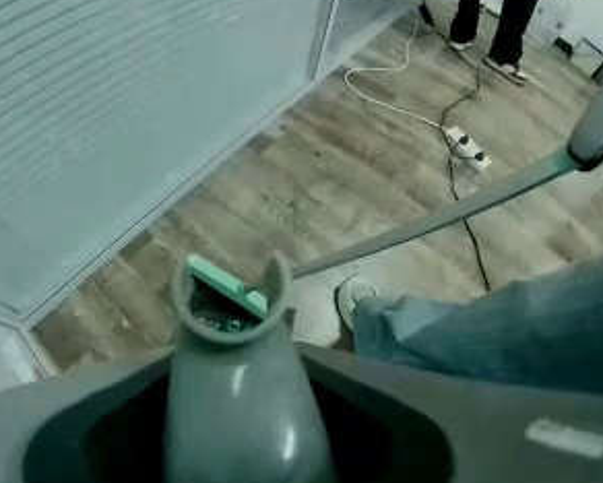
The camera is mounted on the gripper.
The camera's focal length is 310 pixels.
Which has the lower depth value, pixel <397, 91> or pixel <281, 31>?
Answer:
pixel <281, 31>
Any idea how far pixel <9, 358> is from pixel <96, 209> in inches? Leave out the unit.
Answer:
16
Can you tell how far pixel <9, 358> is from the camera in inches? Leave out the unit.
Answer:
19
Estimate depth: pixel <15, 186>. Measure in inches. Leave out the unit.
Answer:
14
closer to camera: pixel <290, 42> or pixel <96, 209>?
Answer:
pixel <96, 209>
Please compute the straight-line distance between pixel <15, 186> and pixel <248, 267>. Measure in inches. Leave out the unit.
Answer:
21
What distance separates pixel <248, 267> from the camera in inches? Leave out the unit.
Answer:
31
